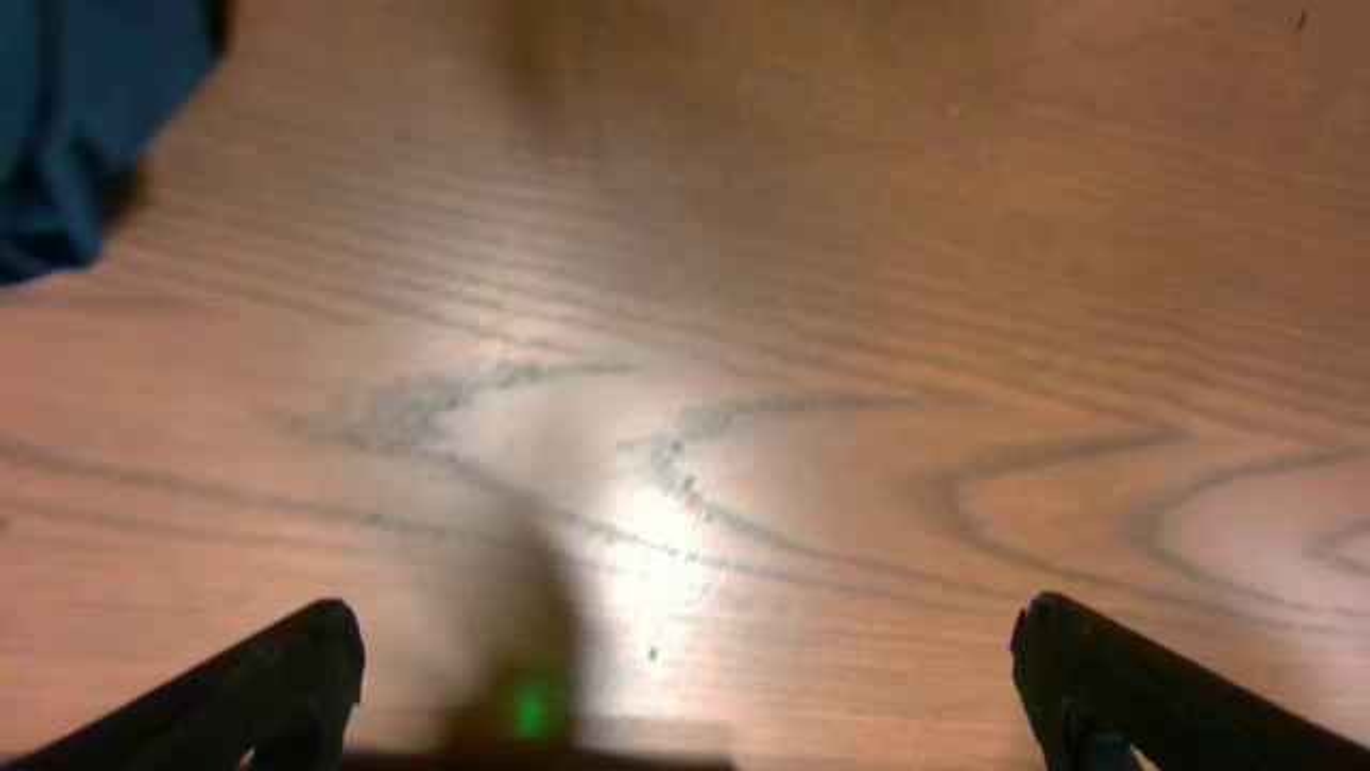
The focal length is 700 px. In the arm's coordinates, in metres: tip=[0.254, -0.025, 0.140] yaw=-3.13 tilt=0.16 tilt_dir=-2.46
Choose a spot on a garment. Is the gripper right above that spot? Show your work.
Garment: at (108, 61)
Where the gripper would land: (632, 331)
Gap right in the image ≈ -0.126 m
Gap up in the image ≈ 0.078 m
Image right, in the arm's axes = (cos(yaw), sin(yaw)) = (cos(-3.13), sin(-3.13)) = (-1.000, -0.012)
Image up, in the arm's axes = (-sin(yaw), cos(yaw)) = (0.012, -1.000)
Move = gap right × image right + gap up × image up = -0.126 × (-1.000, -0.012) + 0.078 × (0.012, -1.000) = (0.127, -0.076) m
Goal = tip + move = (0.254, -0.025) + (0.127, -0.076) = (0.381, -0.101) m
Length of the move = √(0.127² + (-0.076)²) = 0.148 m
Lined up (within 0.02 m)? 0.148 ≥ 0.02, so no
